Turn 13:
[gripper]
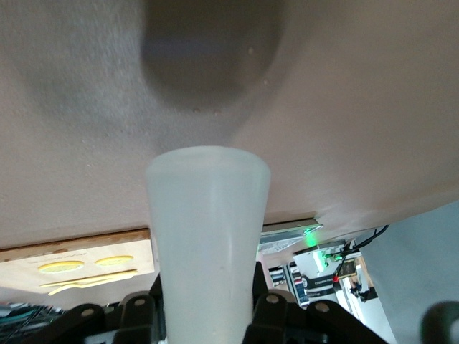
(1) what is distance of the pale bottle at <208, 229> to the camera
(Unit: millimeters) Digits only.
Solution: 126
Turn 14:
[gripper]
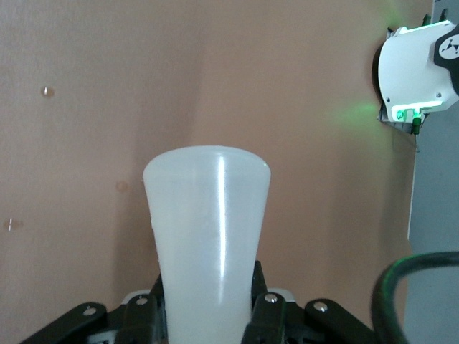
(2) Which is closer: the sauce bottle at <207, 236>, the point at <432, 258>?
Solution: sauce bottle at <207, 236>
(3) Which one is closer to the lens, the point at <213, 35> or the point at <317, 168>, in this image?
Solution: point at <213, 35>
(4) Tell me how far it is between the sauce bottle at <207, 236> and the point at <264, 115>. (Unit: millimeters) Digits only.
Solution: 265
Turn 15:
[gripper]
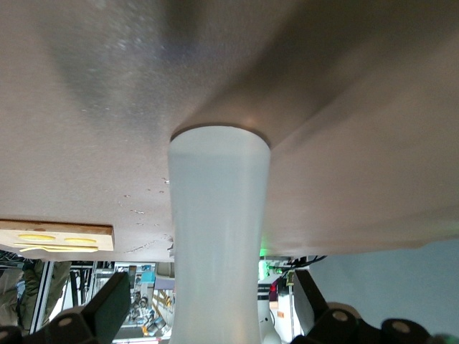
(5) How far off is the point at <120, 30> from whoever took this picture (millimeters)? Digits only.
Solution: 102
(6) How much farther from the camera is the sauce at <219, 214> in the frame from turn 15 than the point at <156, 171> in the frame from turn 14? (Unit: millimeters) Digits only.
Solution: 23
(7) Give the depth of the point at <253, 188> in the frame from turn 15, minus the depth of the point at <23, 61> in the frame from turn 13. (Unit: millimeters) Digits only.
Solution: 52
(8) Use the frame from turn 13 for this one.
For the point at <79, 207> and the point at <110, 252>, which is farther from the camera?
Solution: point at <110, 252>
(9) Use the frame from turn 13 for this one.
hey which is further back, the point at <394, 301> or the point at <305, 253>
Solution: point at <394, 301>
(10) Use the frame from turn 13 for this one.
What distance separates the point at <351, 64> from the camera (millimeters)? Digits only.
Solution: 173
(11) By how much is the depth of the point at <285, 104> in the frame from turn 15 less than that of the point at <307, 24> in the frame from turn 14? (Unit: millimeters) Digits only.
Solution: 258
